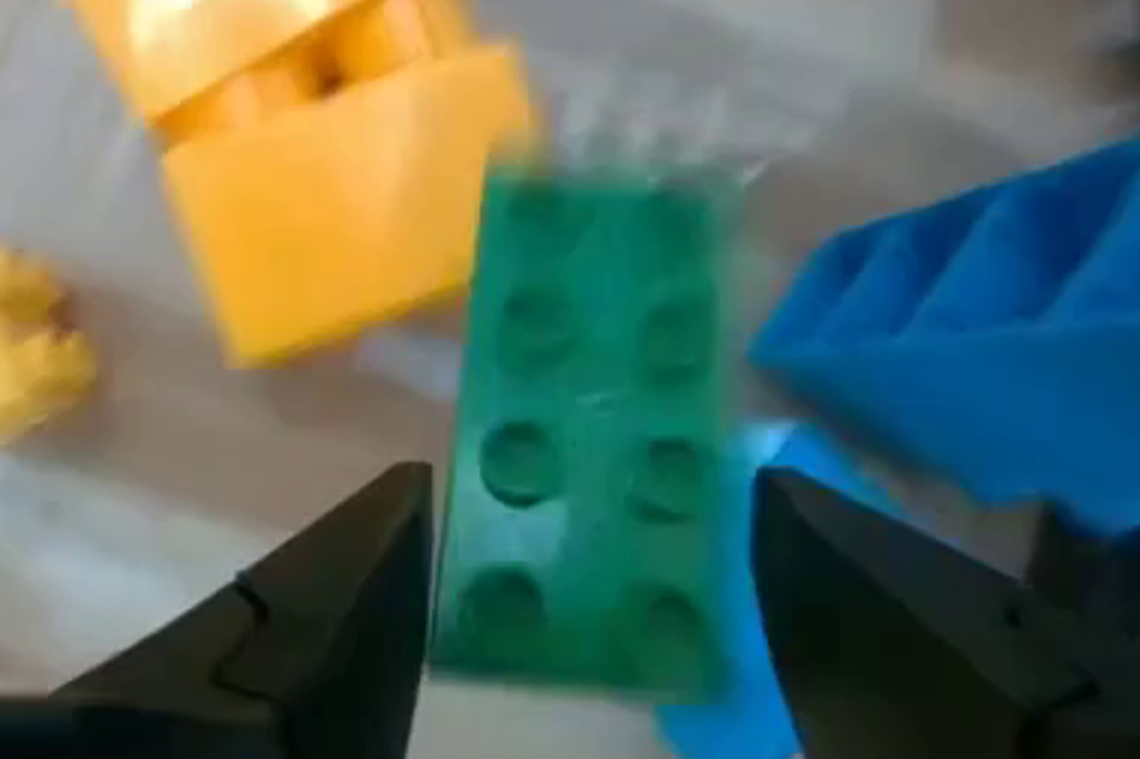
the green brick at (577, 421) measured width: 28mm.
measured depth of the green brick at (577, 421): 98mm.
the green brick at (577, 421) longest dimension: 52mm.
